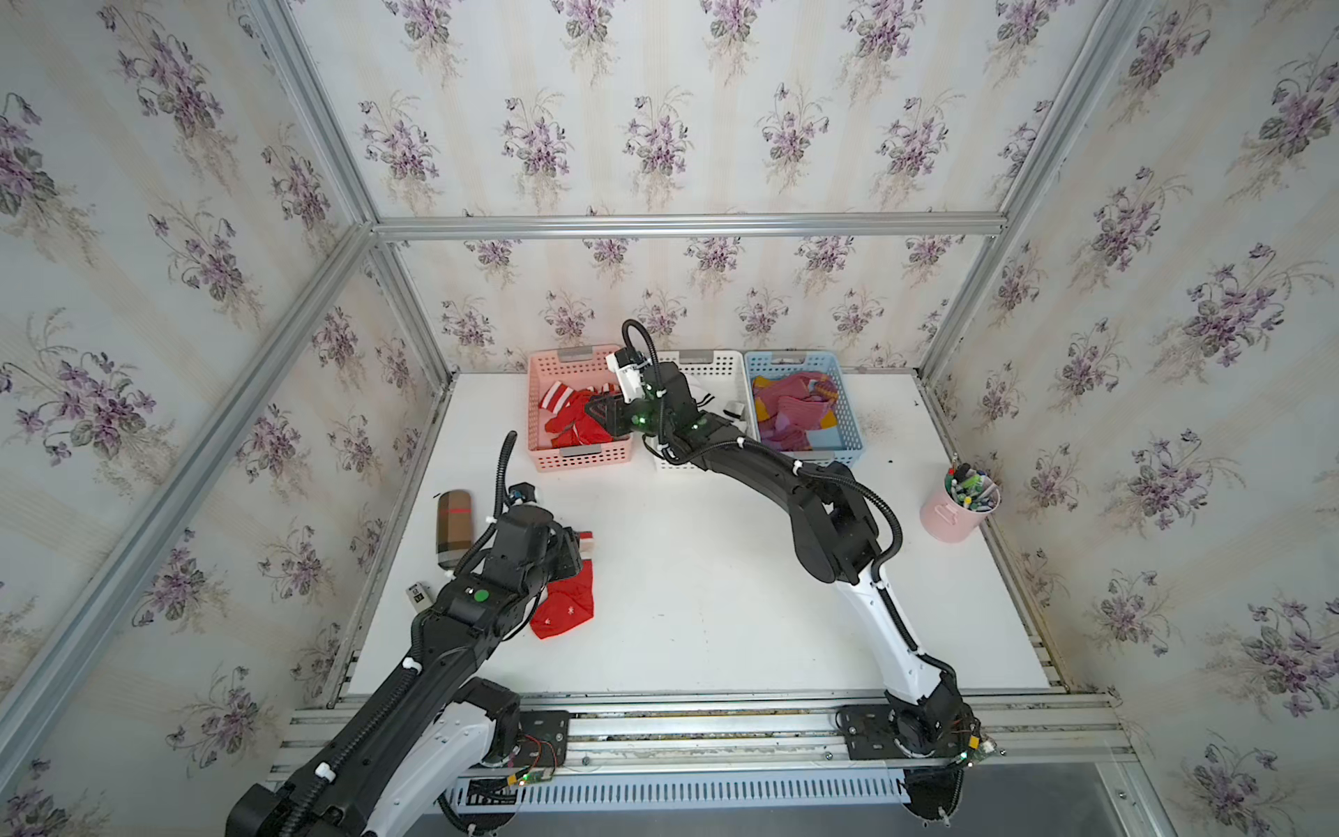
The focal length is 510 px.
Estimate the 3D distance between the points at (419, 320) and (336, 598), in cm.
56.9
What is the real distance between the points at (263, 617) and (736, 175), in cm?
102.1
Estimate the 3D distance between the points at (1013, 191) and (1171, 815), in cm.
98.0
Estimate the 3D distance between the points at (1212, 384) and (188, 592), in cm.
128.5
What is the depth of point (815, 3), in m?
0.750
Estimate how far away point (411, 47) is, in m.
0.762
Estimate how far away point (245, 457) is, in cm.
69.5
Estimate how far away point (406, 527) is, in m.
0.958
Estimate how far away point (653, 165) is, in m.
0.915
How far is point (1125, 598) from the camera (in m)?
0.754
